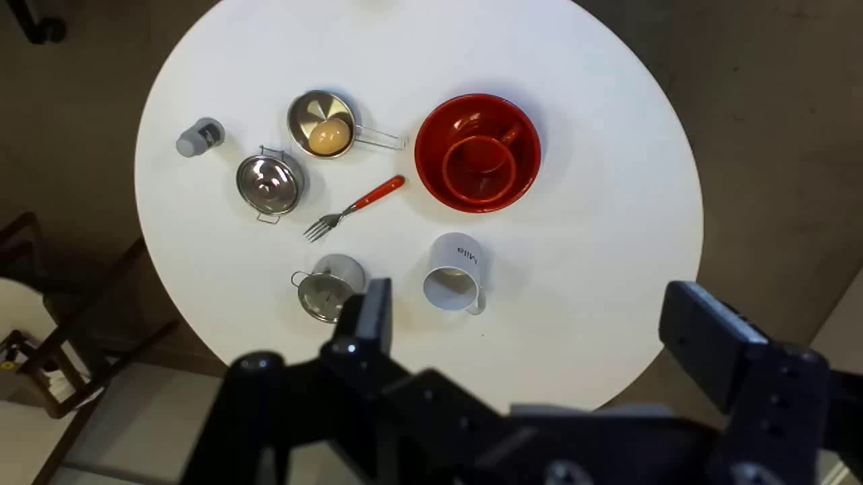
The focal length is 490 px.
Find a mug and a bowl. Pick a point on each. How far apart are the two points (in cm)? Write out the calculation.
Mug: at (448, 265), depth ≈ 68.9 cm
Bowl: at (477, 115), depth ≈ 65.0 cm
Gap in the image plane ≈ 20.2 cm
Depth gap = 68.9 − 65.0 = 3.9 cm
Straight-line distance = √(gap in the image plane² + depth gap²) = √(20.2² + 3.9²) = 20.6 cm
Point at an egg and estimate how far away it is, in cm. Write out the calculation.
Location: (331, 133)
Opposite edges: (321, 122), (336, 151)
Size in the image = √((336 − 321)² + (151 − 122)²) = 33 px
Actual size ≈ 4.4 cm
Depth = focal length × actual size ÷ size in the image = 490 × 4.4 ÷ 33 = 65.3 cm
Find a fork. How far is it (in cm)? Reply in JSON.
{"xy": [331, 219], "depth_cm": 79.3}
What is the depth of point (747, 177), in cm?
136.8
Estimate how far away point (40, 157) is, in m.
1.743
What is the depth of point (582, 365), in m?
0.868
